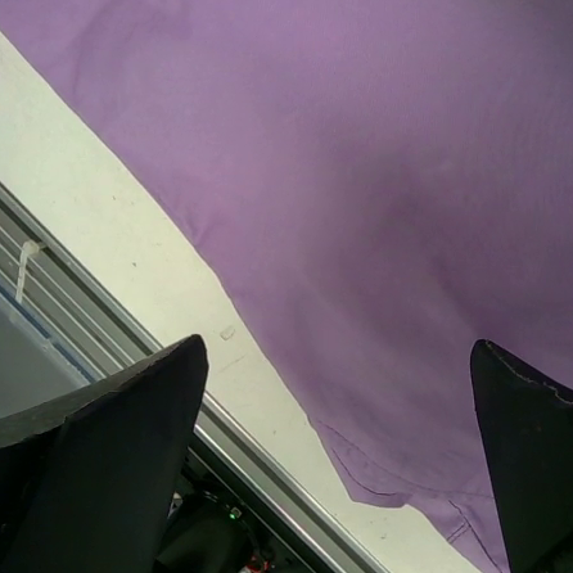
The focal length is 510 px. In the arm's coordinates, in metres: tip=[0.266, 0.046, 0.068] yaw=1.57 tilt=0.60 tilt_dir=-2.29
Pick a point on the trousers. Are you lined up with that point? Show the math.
Trousers: pixel (487, 185)
Going straight down, the gripper lands at: (389, 296)
Offset right in the picture ≈ 0.029 m
Offset up in the picture ≈ 0.044 m
Picture right, in the arm's axes = (cos(yaw), sin(yaw)) = (cos(1.57), sin(1.57)) = (0.001, 1.000)
Picture up, in the arm's axes = (-sin(yaw), cos(yaw)) = (-1.000, 0.001)
Move = offset right * picture right + offset up * picture up = 0.029 * (0.001, 1.000) + 0.044 * (-1.000, 0.001) = (-0.044, 0.029) m
Target = tip + move = (0.266, 0.046) + (-0.044, 0.029) = (0.222, 0.075) m
Length of the move = sqrt((-0.044)^2 + 0.029^2) = 0.053 m
Lined up (within 0.02 m)? 0.053 >= 0.02, so no
